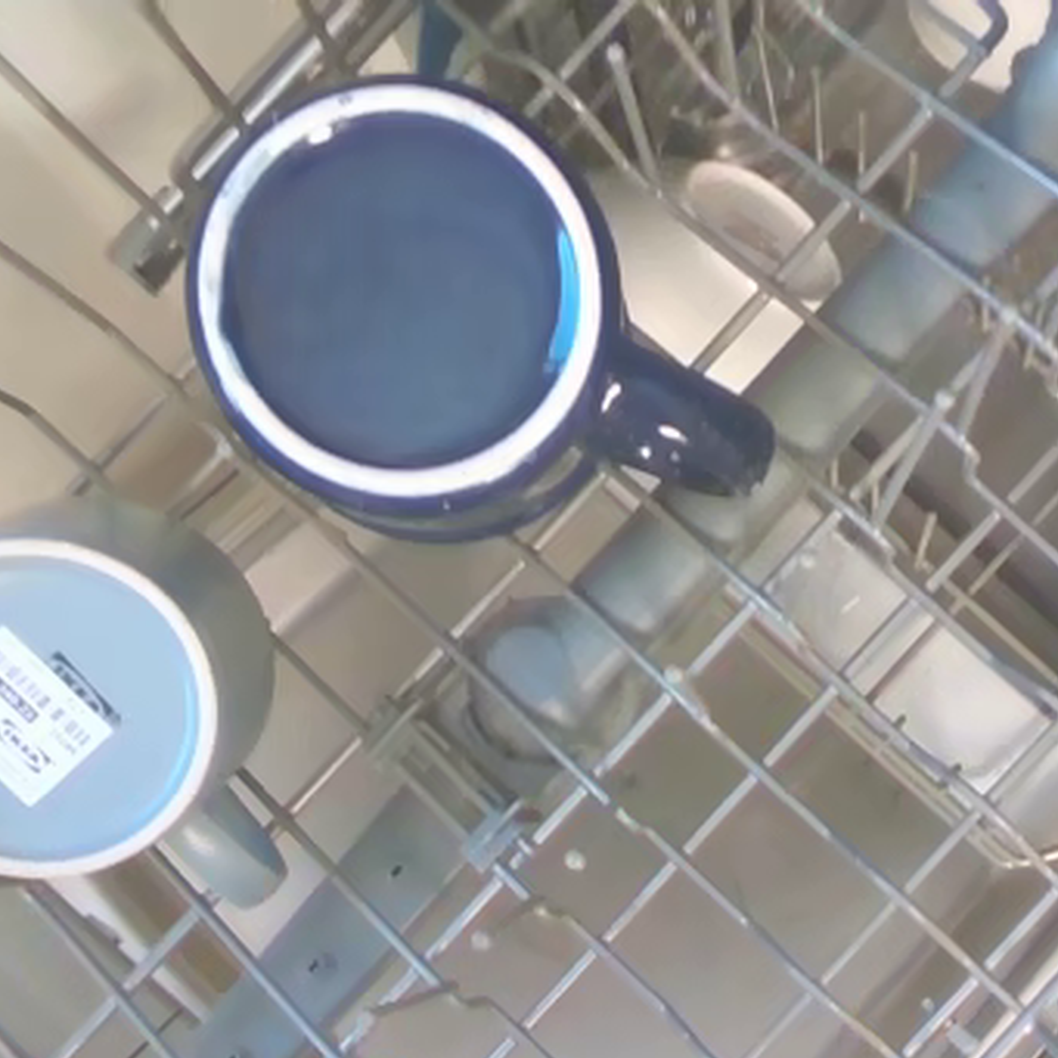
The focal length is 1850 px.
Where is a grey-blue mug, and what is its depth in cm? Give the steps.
Pixel: (69, 712)
Opposite edges: (69, 501), (69, 873)
Apparent size = 873 − 501 = 372 px
Real size ≈ 8.5 cm
Distance = focal length × real size ÷ apparent size = 1850 × 8.5 ÷ 372 = 42.3 cm
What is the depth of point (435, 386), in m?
0.415
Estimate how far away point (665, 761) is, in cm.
81.6
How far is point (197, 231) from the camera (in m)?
0.413
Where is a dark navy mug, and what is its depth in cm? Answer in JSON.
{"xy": [414, 293], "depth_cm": 41.6}
